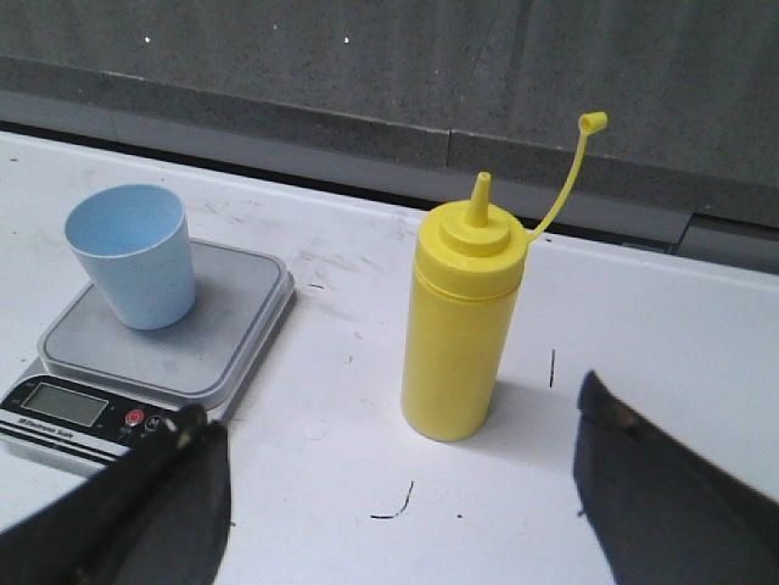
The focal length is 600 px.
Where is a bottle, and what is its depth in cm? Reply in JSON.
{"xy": [471, 244], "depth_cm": 30.8}
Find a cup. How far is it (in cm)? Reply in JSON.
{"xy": [125, 232], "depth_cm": 42.7}
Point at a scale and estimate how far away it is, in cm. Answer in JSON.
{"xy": [104, 380], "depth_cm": 41.5}
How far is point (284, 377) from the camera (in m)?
0.456
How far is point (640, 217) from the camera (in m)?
0.560
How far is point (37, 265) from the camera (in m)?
0.537
